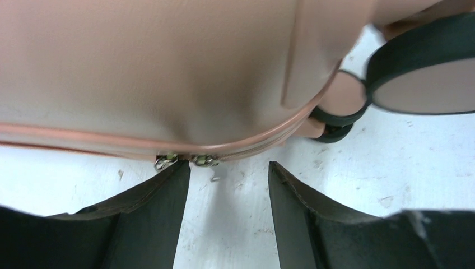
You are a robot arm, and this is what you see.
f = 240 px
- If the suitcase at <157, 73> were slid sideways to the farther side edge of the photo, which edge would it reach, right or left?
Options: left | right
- right
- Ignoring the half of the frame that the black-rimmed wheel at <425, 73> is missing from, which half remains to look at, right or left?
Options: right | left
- right
